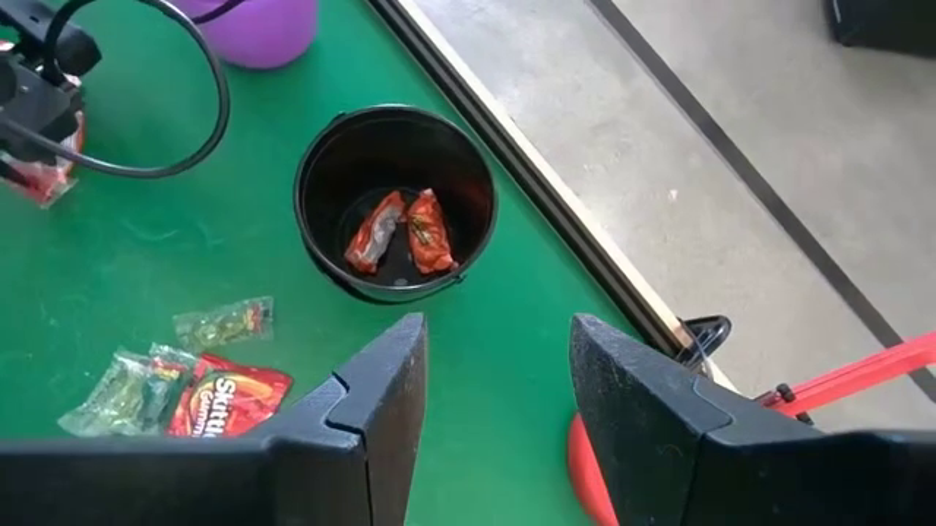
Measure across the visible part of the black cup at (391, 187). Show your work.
Physical size ≈ 15.0 cm
Edge pixels: (371, 107), (419, 297)
Apparent size = sqrt((419 - 371)^2 + (297 - 107)^2) = 196 px
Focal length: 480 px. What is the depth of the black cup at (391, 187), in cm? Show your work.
Distance from the camera = focal length * physical size / apparent size = 480 * 15.0 / 196 = 36.7 cm
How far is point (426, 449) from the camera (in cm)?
41.2
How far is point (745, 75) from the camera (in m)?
1.69
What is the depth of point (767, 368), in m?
1.39
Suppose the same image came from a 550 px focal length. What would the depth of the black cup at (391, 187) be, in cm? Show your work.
Distance from the camera = focal length * physical size / apparent size = 550 * 15.0 / 196 = 42.1 cm
